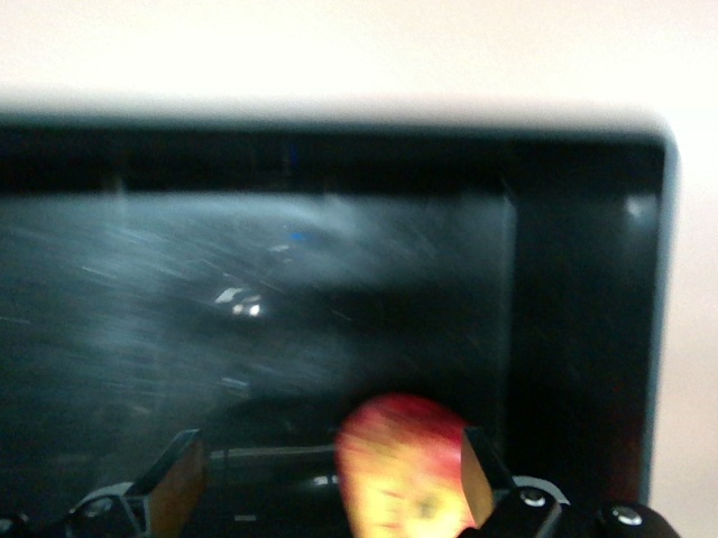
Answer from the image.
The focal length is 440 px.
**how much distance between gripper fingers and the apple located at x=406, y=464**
3.8 centimeters

